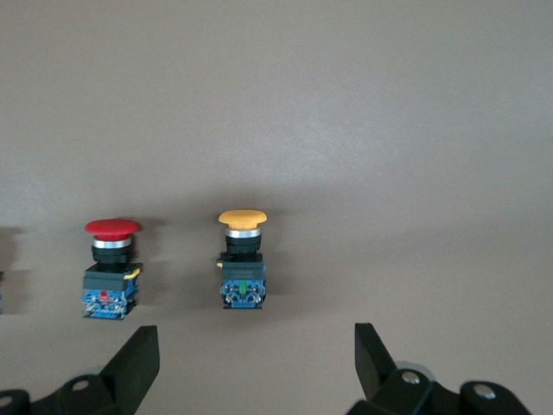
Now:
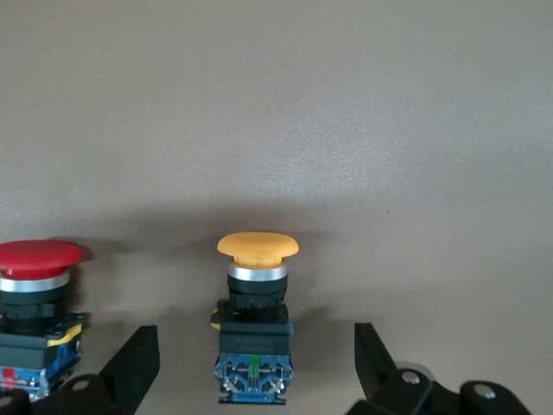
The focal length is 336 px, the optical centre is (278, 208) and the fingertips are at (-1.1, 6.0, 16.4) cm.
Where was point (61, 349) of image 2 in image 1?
[130, 282]
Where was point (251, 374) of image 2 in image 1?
[241, 292]
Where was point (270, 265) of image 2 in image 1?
[250, 228]
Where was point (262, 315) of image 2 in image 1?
[246, 257]
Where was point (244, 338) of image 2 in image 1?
[236, 271]
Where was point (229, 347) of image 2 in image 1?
[228, 276]
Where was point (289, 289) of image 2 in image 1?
[263, 243]
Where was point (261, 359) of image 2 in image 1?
[246, 282]
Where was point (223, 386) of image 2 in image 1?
[225, 299]
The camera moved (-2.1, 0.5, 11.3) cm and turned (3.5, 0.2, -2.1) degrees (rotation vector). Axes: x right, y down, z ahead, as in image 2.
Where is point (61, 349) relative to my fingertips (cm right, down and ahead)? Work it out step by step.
Same point in image 1: (130, 282)
Lens distortion: small
Without the rotation = (130, 282) rotated by (-3.5, -0.2, 2.1) degrees = (123, 298)
Shift in x = 123 - 61 = 62 px
Pixels from centre = 123 - 278 = -155 px
Depth = (focal length × move right - pixels from centre × move ahead) / shift = (336 × (-2.1) - (-155) × 11.3) / 62 = (-705.6 - (-1751.5)) / 62 = 1045.9 / 62 = 16.9 cm
Right of the camera ≈ -11.1 cm
Down from the camera ≈ 7.1 cm
Offset = (right, down, depth) - fingertips = (-11.1, 7.1, 16.9) - (-1.1, 6.0, 16.4) = (-10.0, 1.1, 0.5) cm
Would closing now pinch that exact spot? no
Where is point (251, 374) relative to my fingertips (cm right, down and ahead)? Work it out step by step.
Same point in image 1: (241, 292)
Lens distortion: small
Without the rotation = (241, 292) rotated by (-3.5, -0.2, 2.1) degrees = (236, 313)
Shift in y = 313 - 374 = -61 px
Pixels from centre = 313 - 208 = 105 px
Depth = (focal length × move down - pixels from centre × move ahead) / shift = (336 × 0.5 - 105 × 11.3) / (-61) = (168 - 1186.5) / (-61) = -1018.5 / (-61) = 16.7 cm
Right of the camera = (x - centre x) × depth / focal length = (251 - 278) × 16.7 / 336 = -1.3 cm
Down from the camera = (y - centre y) × depth / focal length = (374 - 208) × 16.7 / 336 = 8.3 cm
Offset = (right, down, depth) - fingertips = (-1.3, 8.3, 16.7) - (-1.1, 6.0, 16.4) = (-0.2, 2.3, 0.3) cm
Would closing now pinch that exact spot? no
